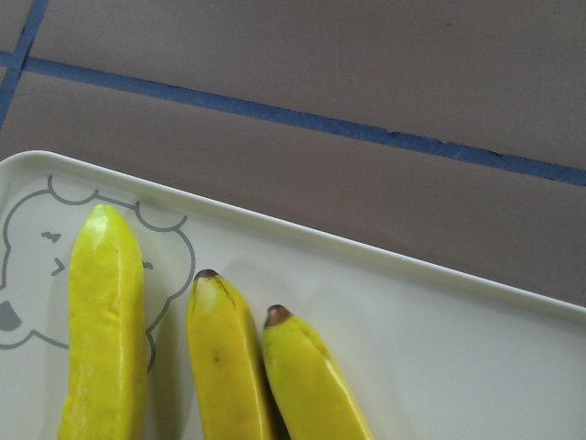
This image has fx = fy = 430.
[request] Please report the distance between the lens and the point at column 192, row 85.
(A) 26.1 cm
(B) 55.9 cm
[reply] (A) 26.1 cm
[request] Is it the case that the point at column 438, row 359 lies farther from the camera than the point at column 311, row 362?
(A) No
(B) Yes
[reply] (B) Yes
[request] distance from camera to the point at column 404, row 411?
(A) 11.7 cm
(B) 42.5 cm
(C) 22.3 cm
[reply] (C) 22.3 cm
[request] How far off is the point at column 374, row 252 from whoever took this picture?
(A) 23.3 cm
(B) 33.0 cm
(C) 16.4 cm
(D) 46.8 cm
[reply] (A) 23.3 cm
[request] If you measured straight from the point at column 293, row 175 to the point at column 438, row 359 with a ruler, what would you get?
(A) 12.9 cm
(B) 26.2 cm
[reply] (A) 12.9 cm
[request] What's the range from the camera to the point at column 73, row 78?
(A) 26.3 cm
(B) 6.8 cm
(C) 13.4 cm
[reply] (A) 26.3 cm
